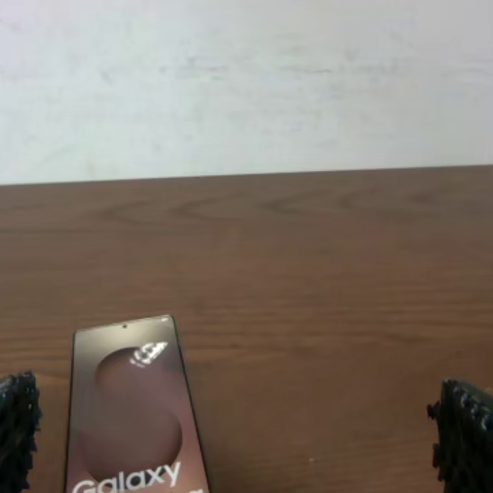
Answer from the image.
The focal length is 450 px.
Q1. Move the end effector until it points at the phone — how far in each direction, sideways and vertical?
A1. 7.0 cm to the left, 14.7 cm down

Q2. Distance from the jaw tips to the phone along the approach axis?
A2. around 12.3 cm

